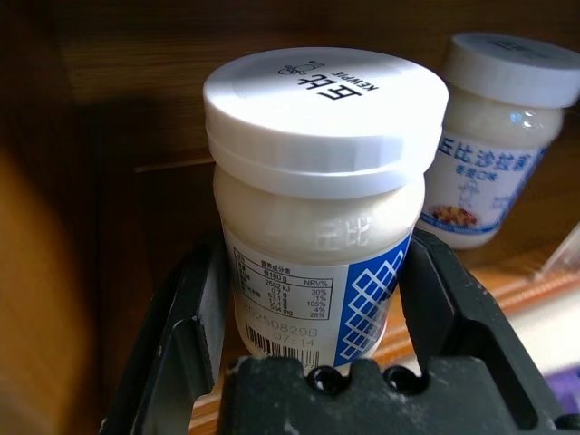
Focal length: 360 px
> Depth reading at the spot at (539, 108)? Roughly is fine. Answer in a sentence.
The camera sees the spot at (539, 108) at a depth of 14 cm.
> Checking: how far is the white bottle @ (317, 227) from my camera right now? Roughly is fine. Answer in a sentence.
The white bottle @ (317, 227) lies at roughly 7 cm from the camera.
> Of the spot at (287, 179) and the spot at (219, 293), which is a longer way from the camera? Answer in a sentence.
In terms of distance to the camera, between the spot at (287, 179) and the spot at (219, 293) the larger belongs to the spot at (219, 293).
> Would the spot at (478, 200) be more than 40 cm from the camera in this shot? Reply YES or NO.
NO.
